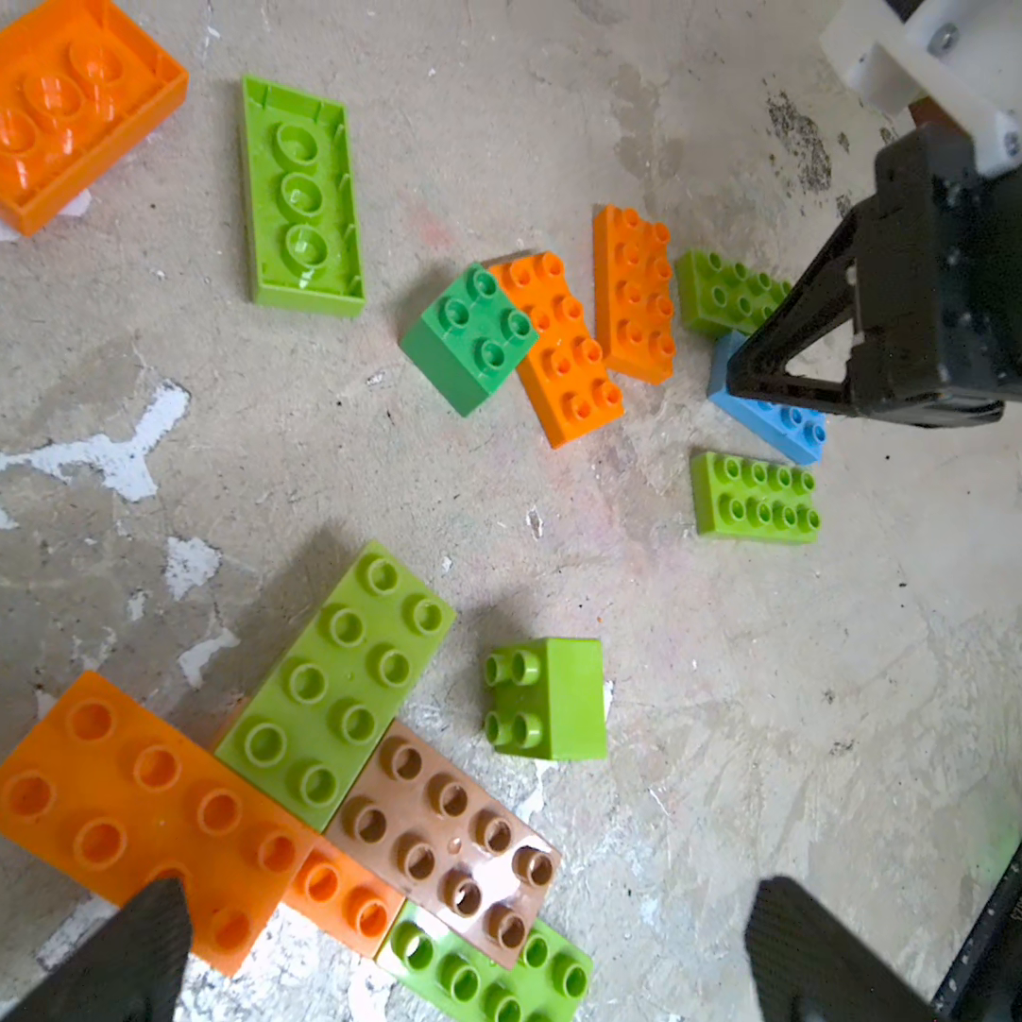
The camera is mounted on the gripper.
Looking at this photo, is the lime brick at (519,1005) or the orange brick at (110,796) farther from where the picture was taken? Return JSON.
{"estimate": "lime brick"}
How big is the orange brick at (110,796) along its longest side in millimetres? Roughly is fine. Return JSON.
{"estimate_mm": 63}
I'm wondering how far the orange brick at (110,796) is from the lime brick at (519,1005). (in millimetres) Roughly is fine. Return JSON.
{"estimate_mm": 119}
